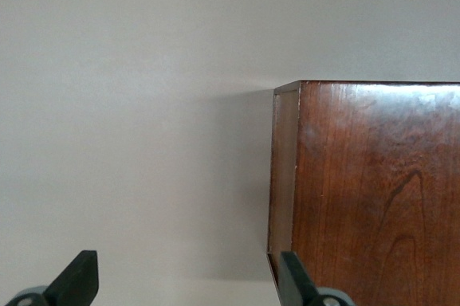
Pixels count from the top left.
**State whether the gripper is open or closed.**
Open

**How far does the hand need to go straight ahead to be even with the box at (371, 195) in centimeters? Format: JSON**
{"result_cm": 24.3}

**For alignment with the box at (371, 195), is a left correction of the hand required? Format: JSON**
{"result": false}

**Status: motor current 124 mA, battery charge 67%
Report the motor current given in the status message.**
124 mA

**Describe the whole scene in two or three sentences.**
A glossy reddish-brown wooden box-like object, possibly a cabinet, stands at the right in front of a plain pale grey or beige wall. It casts a soft shadow on the wall to its left, and light reflects off its upper front. Two dark gripper fingers reach in from the bottom edge.

